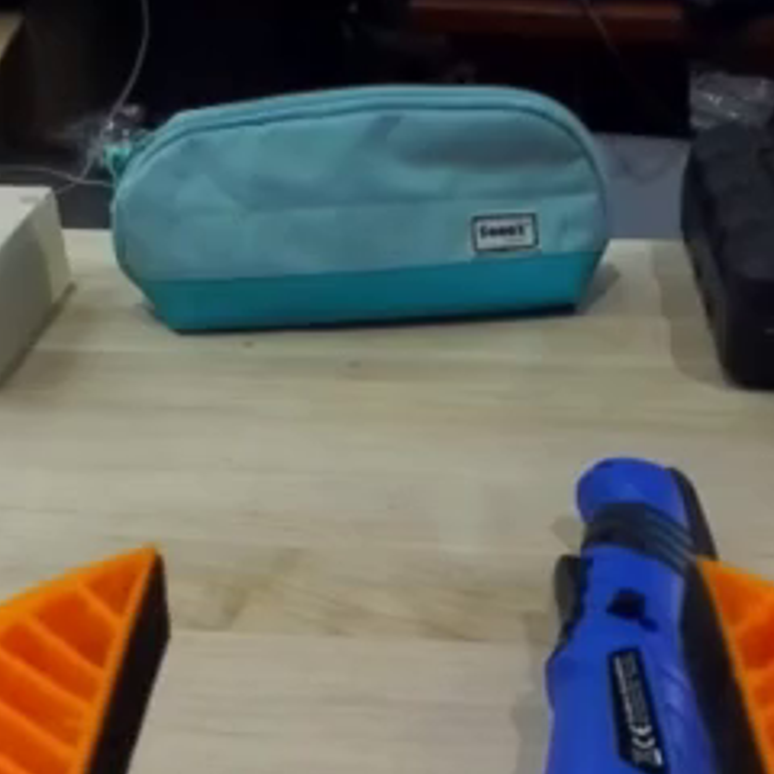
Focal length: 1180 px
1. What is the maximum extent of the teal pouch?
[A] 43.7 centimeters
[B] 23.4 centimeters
[B] 23.4 centimeters
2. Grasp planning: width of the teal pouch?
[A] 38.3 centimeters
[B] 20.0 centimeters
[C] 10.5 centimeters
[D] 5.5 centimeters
[C] 10.5 centimeters
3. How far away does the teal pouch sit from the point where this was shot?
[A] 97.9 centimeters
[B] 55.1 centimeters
[B] 55.1 centimeters
